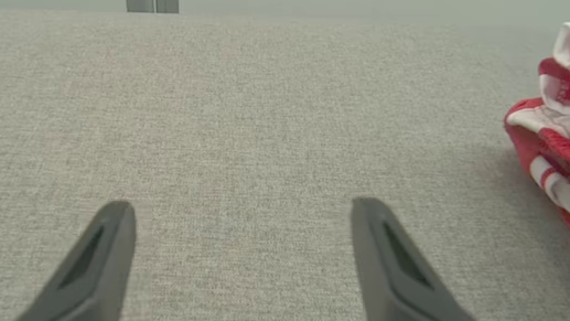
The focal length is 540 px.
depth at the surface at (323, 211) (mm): 245
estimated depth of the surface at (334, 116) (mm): 307
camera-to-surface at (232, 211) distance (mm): 237
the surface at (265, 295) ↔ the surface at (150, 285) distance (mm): 44
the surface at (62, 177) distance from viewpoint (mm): 240
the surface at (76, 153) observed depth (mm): 253
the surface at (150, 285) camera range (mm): 202
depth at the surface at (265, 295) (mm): 205
